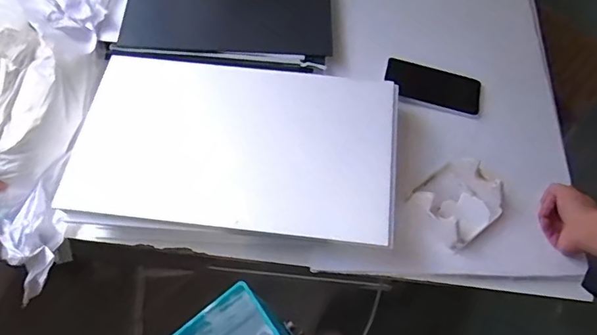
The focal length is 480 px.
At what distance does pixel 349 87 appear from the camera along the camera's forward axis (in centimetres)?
69.6

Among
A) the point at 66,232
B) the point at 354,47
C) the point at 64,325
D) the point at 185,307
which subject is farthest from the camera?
the point at 185,307

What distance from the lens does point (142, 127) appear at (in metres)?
0.690

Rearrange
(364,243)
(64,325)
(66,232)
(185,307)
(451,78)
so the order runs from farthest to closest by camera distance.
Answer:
(185,307) > (64,325) > (451,78) > (66,232) > (364,243)

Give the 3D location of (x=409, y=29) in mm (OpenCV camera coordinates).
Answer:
(273, -339, 1173)

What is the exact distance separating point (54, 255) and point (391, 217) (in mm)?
463

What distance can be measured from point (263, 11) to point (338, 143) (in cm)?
40.9

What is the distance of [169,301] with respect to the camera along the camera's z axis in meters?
1.410

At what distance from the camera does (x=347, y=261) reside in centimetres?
64.2

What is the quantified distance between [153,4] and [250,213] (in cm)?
54.0

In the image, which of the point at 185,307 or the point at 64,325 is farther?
the point at 185,307

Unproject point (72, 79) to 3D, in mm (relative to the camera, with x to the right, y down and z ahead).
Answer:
(-359, -140, 757)

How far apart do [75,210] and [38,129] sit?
152 mm

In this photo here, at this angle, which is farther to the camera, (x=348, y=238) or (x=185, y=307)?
(x=185, y=307)

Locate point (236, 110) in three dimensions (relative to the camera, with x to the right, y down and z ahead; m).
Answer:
(-0.091, -0.084, 0.701)

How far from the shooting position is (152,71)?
2.381 feet

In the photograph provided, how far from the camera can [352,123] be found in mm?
687

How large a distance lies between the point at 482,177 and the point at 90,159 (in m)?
0.559

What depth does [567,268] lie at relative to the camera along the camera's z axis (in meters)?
0.682

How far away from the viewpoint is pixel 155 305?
1397mm

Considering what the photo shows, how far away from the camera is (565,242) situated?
0.635 metres

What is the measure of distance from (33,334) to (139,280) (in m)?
0.290

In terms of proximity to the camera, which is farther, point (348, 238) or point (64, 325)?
point (64, 325)
